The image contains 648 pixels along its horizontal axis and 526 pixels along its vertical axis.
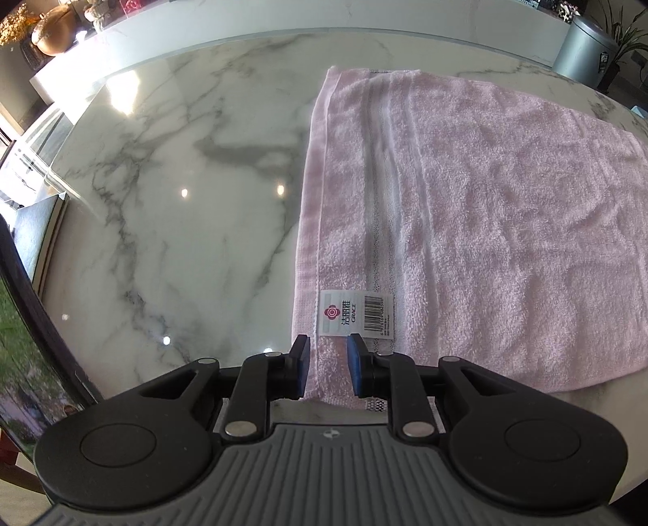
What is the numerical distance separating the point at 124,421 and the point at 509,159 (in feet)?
0.93

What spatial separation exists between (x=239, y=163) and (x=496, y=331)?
217mm

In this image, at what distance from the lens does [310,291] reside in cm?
17.7

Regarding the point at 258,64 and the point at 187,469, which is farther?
the point at 258,64

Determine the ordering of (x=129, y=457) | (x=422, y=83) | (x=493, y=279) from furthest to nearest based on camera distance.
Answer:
1. (x=422, y=83)
2. (x=493, y=279)
3. (x=129, y=457)

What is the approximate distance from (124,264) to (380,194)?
197 millimetres

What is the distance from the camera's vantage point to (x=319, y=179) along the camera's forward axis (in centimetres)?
20.8

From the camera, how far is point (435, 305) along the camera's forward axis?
173 millimetres

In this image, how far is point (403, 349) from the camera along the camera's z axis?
0.537 feet

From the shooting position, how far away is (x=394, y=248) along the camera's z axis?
0.613 feet

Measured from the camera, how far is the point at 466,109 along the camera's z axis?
0.23 meters

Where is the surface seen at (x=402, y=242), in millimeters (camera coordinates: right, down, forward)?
(46, -18, 188)

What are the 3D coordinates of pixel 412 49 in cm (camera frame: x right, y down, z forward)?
(9.6, -26.2, 27.7)

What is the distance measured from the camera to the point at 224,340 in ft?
0.56

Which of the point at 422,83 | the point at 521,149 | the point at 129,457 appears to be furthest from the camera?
the point at 422,83

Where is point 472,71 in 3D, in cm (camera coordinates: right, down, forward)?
(16.2, -22.7, 26.1)

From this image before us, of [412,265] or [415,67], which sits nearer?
[412,265]

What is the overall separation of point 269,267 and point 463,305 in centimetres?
12.2

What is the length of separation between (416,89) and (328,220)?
6.76 inches

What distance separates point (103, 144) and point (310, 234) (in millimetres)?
278

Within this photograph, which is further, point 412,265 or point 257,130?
point 257,130

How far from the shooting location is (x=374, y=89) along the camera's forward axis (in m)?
0.24

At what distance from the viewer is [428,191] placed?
0.658 feet
